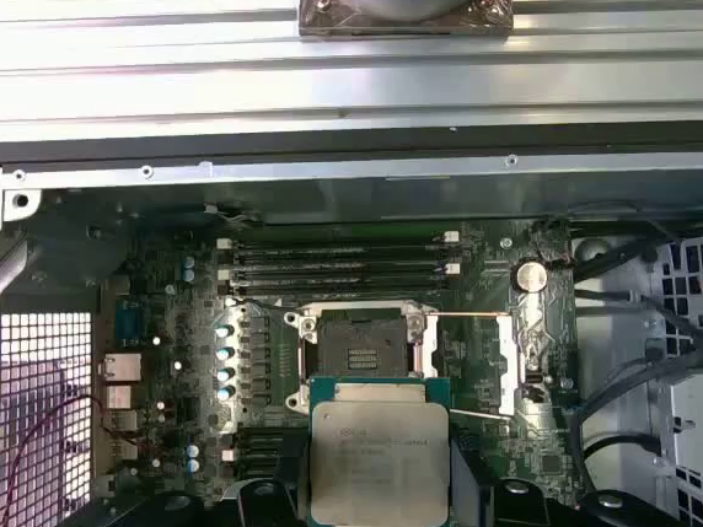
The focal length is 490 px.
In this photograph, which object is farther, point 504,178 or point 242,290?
point 242,290

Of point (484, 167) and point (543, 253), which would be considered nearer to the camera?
point (484, 167)

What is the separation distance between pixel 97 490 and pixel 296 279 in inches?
6.95

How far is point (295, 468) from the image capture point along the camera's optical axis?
0.422 feet

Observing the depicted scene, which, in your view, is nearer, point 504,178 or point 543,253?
point 504,178

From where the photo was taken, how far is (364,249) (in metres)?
0.329

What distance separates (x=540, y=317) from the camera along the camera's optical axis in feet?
1.065

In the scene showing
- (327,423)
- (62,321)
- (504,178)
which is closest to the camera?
(327,423)

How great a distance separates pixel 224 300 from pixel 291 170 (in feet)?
0.548

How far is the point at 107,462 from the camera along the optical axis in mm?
299

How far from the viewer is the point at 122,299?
1.066 feet

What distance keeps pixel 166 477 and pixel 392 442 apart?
0.233 m

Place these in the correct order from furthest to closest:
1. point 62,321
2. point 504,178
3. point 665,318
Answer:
point 665,318 > point 62,321 > point 504,178

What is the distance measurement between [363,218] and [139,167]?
0.164m

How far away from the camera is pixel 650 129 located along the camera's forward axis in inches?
7.16

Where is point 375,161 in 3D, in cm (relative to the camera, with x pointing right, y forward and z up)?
(0.9, 18.3, 3.8)

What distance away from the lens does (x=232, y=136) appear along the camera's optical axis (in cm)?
18.4

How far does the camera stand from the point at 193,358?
0.326 metres

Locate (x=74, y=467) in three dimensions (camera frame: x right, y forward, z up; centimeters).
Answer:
(-15.6, 27.0, -11.5)

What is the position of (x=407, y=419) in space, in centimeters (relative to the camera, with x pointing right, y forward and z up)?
(1.8, 15.3, -4.9)

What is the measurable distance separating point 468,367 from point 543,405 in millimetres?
55

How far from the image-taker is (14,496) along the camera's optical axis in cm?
22.4

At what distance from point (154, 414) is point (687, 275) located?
355 mm
